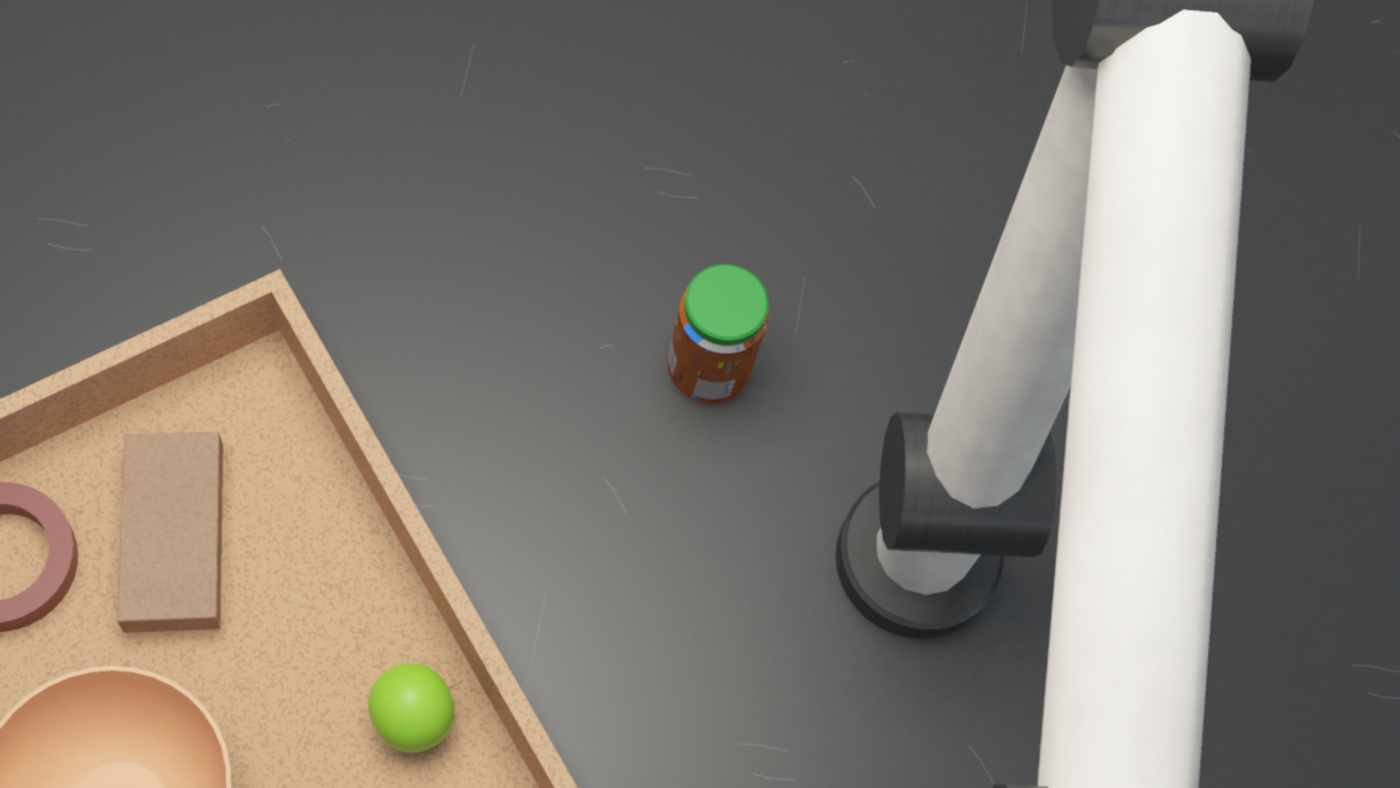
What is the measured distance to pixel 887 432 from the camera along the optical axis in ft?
4.880

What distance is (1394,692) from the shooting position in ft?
5.342

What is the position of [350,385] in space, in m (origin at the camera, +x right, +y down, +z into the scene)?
(-0.280, -0.007, 1.634)

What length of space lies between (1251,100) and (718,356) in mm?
597

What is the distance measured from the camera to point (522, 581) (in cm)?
158.6

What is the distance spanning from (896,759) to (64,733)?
0.618 m

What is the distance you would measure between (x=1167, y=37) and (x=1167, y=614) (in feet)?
0.926

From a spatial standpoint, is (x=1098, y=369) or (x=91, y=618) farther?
(x=91, y=618)

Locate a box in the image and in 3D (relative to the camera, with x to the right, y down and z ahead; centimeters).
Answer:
[171,532], at (-39.8, 10.4, 153.5)

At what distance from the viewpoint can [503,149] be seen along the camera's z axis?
173.1 centimetres

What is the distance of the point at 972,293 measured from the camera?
5.664 ft

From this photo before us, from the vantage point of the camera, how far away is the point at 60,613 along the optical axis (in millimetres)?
1534

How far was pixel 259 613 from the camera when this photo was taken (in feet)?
5.088

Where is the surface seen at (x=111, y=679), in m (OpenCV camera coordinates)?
(-0.421, 0.204, 1.460)

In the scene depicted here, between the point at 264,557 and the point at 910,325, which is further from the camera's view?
the point at 910,325

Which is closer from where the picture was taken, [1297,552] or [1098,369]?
[1098,369]

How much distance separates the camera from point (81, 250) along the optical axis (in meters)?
1.654

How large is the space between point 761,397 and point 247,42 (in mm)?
538
